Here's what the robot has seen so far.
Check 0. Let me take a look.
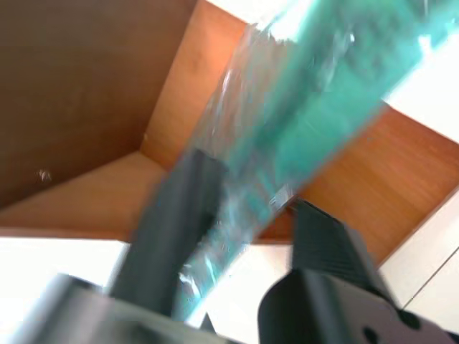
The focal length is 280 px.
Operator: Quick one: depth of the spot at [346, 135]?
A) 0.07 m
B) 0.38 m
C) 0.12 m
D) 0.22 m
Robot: A)
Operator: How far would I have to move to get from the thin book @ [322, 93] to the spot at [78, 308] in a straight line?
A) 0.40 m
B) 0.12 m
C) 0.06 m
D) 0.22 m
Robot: C)
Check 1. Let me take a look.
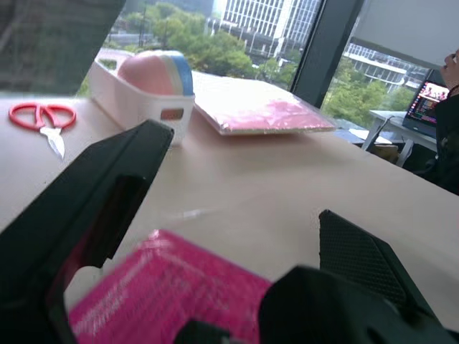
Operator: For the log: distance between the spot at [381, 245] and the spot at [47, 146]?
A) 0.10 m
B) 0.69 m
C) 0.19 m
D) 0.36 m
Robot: D)
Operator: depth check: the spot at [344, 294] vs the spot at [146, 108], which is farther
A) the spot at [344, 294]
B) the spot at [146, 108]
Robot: B)
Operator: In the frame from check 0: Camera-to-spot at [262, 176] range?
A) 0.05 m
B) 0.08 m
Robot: B)
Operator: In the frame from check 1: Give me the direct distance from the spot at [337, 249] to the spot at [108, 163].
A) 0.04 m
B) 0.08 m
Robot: B)
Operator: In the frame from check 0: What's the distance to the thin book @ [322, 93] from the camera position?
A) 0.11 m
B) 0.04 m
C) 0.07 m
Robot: C)
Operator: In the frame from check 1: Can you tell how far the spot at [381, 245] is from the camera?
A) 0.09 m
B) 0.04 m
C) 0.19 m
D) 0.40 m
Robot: A)
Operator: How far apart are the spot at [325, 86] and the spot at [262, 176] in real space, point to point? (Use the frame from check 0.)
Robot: 0.03 m
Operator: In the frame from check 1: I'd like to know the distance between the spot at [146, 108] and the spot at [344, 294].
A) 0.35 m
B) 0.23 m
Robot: A)
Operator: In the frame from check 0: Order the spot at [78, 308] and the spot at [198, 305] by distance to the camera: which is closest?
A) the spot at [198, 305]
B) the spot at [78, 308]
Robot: B)
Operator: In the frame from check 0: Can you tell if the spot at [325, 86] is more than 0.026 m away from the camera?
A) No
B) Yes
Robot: B)
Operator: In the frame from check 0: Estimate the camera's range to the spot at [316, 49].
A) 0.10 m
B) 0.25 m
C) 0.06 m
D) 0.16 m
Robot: C)
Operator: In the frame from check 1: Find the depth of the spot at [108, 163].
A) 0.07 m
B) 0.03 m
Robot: A)
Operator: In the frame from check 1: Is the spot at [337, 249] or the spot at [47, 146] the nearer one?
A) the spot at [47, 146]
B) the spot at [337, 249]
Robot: B)
